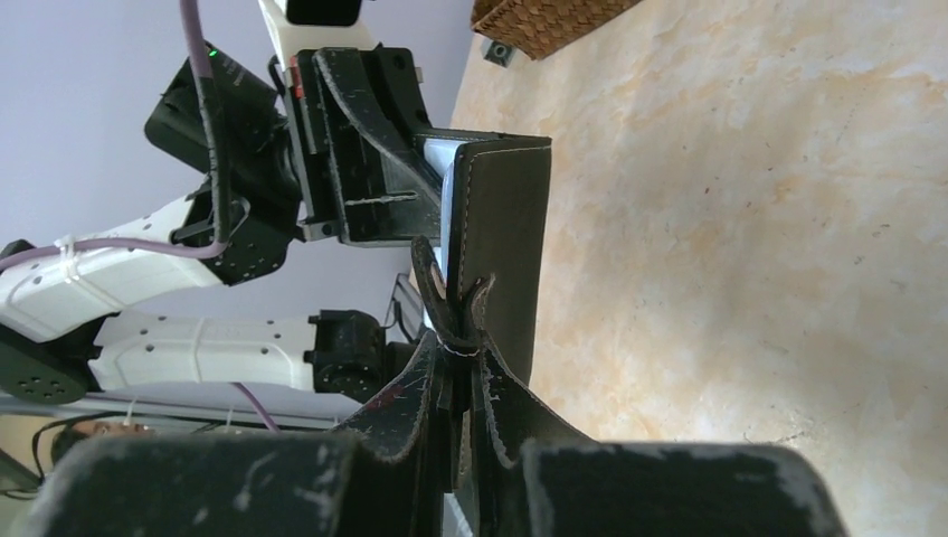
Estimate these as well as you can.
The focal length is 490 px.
sideways move to the wicker basket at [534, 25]	Right: 5.8 cm
jaw tips to the wicker basket forward along the approach axis	35.9 cm
